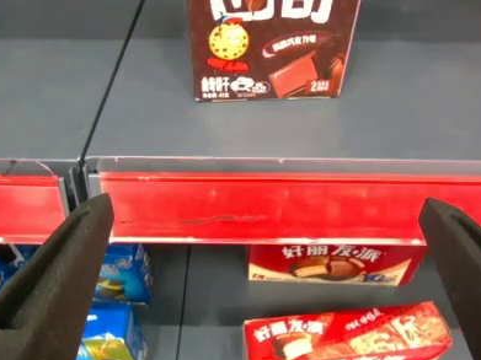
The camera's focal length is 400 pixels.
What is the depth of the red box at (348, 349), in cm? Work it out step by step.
Physical span ≈ 22.6 cm
Edge pixels: (249, 359), (451, 339)
Span in the image = sqrt((451 - 249)^2 + (359 - 339)^2) = 203 px
Depth = focal length * physical span / span in the image = 400 * 22.6 / 203 = 44.5 cm
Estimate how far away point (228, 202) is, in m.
0.217
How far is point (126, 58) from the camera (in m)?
0.274
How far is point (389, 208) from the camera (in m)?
0.219
